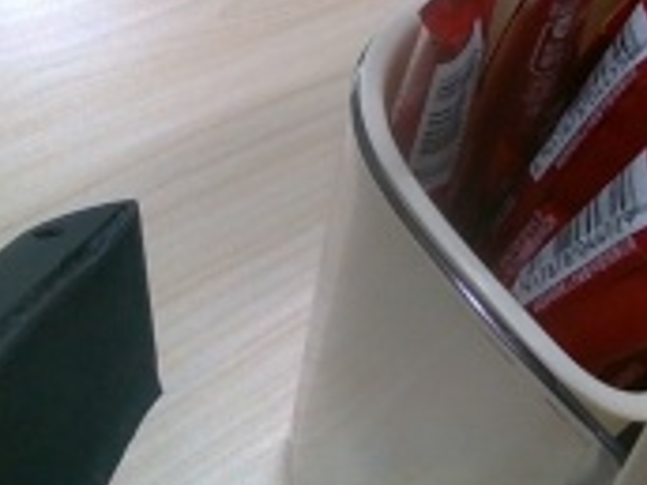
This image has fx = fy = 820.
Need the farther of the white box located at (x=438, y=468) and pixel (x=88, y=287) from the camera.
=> The white box located at (x=438, y=468), by depth.
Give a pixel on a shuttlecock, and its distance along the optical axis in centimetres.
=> I can't see the shuttlecock here.
